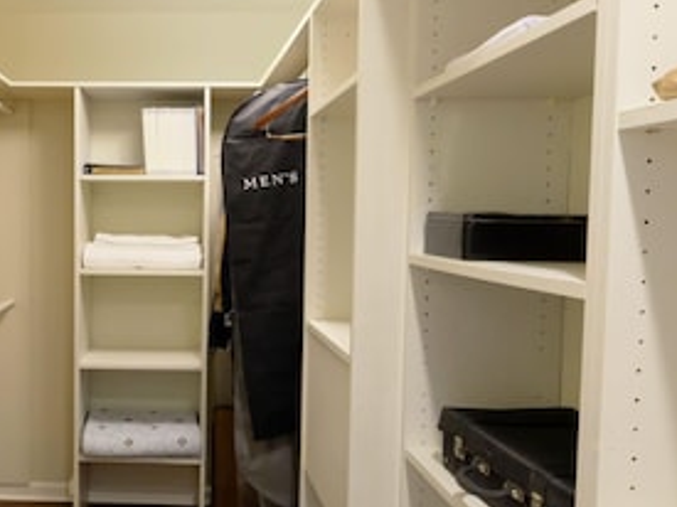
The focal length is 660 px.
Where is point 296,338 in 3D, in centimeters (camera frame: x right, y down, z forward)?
(-15, 27, 211)

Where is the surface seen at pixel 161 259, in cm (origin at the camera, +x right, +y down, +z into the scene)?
(-77, 3, 271)

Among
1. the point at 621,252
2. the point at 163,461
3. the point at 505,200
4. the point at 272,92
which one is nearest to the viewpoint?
the point at 621,252

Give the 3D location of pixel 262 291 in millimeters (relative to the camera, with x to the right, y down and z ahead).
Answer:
(-260, 123, 2106)

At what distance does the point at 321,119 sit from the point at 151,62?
1.54 metres

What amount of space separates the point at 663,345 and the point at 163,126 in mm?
2279

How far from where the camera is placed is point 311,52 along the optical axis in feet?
5.77

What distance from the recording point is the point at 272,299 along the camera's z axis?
2.11 meters

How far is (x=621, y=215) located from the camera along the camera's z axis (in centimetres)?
73

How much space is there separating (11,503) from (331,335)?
2.22m

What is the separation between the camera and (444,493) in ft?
3.83

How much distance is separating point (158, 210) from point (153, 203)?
1.6 inches

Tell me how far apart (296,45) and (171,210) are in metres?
1.25

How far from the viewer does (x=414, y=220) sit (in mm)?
1333

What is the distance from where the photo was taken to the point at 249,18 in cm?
307

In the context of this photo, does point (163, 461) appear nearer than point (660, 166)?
No

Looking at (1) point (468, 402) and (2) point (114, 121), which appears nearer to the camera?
(1) point (468, 402)

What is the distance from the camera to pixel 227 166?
2.15 metres

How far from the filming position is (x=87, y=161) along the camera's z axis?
278 centimetres

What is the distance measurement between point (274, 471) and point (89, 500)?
138 cm

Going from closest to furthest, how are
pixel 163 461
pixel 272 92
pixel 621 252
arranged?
pixel 621 252, pixel 272 92, pixel 163 461

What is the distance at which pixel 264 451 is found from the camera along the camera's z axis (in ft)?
6.90

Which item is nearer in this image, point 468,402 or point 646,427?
point 646,427
